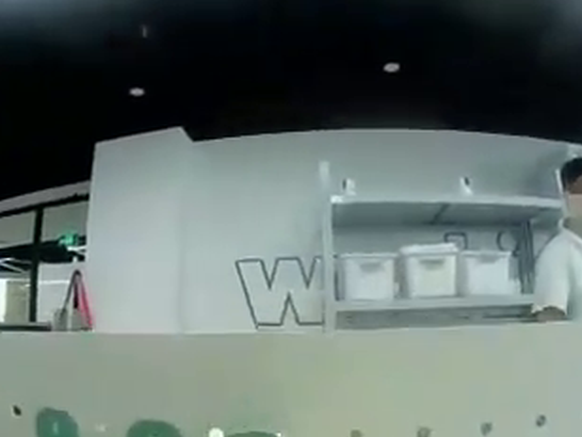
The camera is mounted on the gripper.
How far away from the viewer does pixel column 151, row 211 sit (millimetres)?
2748 millimetres

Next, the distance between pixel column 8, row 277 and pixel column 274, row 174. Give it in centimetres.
309 centimetres

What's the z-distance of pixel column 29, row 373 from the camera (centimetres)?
14 centimetres

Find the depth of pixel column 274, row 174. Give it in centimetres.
294 centimetres

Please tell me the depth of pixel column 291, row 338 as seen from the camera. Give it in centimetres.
14 centimetres

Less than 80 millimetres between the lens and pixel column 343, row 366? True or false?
false

